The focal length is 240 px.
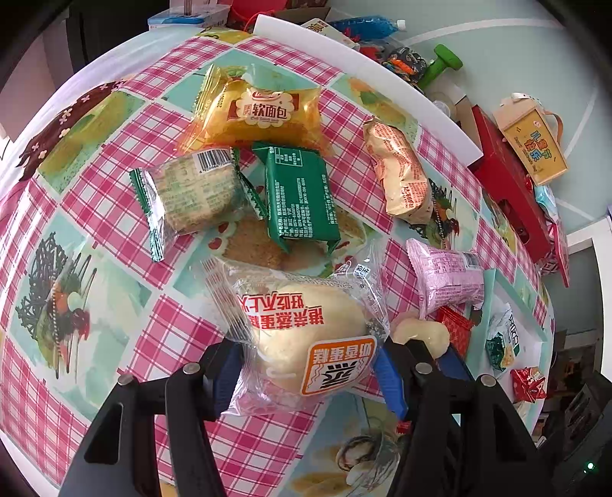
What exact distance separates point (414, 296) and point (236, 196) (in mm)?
158

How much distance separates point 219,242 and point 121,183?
9.2cm

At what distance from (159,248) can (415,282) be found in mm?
194

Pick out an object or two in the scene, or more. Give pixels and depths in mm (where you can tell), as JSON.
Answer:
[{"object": "tan packet", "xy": [401, 172], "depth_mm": 162}, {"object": "orange bread packet", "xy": [260, 111], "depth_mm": 127}, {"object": "clear-wrapped steamed cake", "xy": [306, 329]}]

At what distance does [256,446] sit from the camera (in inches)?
4.54

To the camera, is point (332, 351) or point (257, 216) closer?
point (332, 351)

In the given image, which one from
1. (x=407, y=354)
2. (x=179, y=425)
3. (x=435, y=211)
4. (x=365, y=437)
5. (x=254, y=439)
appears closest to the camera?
(x=179, y=425)

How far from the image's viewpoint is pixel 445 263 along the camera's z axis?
163 millimetres

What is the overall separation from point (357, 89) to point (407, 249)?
197 mm

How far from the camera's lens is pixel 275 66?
187mm

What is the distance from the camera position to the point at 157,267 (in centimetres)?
12.3

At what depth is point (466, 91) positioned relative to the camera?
359mm

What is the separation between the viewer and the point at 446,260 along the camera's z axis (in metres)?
0.164

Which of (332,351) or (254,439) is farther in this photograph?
(254,439)

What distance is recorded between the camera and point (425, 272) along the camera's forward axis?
0.167m

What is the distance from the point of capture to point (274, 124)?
0.135 meters

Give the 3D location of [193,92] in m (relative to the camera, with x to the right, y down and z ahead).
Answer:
(-0.102, -0.156, 0.155)

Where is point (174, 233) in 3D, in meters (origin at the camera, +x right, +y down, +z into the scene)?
(-0.072, -0.017, 0.116)
